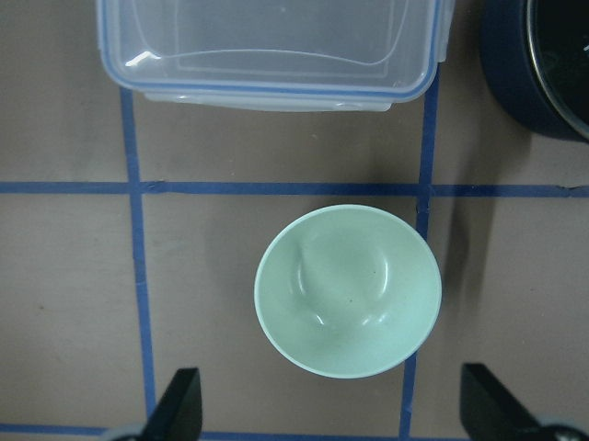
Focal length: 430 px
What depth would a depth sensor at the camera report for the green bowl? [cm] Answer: 36.1
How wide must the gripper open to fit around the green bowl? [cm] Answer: 13.3
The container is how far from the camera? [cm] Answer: 32.1
